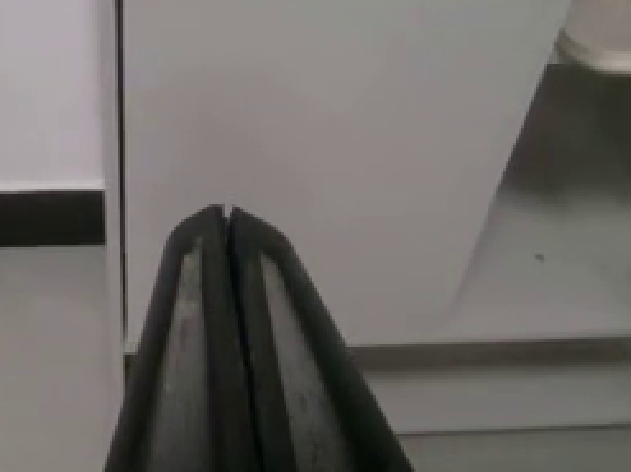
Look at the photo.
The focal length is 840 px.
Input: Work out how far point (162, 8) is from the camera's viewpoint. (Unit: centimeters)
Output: 36 centimeters
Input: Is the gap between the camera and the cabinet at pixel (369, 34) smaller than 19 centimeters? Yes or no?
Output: No
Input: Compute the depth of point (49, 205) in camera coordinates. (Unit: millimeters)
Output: 690 millimeters
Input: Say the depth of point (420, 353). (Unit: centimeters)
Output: 67 centimeters
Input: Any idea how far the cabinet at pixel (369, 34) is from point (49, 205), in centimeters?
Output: 39 centimeters
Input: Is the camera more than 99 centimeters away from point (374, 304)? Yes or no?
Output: No
